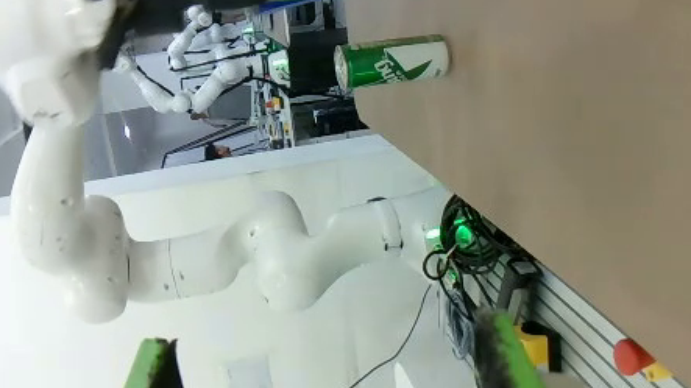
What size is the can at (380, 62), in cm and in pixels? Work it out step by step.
Real size ≈ 13.5 cm
Endpoints: (336, 68), (448, 54)
Apparent size = √((448 - 336)² + (68 - 54)²) = 113 px
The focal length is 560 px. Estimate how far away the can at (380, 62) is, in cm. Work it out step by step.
Distance = focal length × real size / apparent size = 560 × 13.5 / 113 = 66.9 cm
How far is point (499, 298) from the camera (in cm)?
84.1
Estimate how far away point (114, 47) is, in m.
0.49
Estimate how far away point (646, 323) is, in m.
0.38
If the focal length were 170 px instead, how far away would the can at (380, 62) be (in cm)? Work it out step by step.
Distance = focal length × real size / apparent size = 170 × 13.5 / 113 = 20.3 cm
